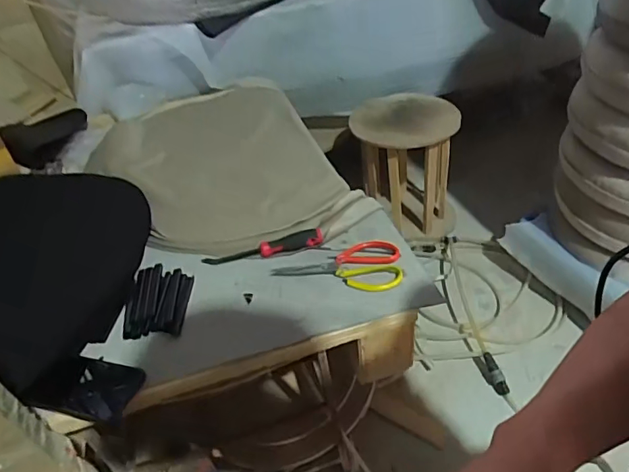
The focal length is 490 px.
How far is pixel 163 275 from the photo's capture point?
811mm

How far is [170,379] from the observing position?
2.127 ft

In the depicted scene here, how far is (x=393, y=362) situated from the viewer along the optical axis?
2.489 feet

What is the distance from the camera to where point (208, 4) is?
1411 millimetres

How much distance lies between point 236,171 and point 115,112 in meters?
0.57

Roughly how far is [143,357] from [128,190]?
1.445ft

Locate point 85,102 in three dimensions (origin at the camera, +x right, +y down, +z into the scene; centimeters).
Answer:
(-64.8, -37.9, 144.6)

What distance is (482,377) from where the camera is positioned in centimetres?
110.9

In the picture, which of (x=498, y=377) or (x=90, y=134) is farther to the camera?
(x=90, y=134)

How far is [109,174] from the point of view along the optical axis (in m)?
1.03

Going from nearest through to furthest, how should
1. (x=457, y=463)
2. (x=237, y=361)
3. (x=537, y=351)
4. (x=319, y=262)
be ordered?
(x=237, y=361) < (x=319, y=262) < (x=457, y=463) < (x=537, y=351)

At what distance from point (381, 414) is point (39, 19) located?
183.6 cm

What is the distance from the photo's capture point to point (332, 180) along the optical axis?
97.7 cm

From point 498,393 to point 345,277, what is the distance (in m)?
0.58

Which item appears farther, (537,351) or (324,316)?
(537,351)

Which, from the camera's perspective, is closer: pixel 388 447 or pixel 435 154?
pixel 388 447

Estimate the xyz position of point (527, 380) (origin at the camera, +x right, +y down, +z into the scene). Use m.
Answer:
(0.485, 0.330, 1.085)

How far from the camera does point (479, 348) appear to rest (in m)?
1.15

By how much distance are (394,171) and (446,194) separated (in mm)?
179

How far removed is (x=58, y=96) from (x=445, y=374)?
1620 mm

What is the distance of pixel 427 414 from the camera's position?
1082 mm

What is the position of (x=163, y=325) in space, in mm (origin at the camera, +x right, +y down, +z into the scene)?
(-215, 129, 722)

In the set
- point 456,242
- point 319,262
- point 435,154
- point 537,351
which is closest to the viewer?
point 319,262
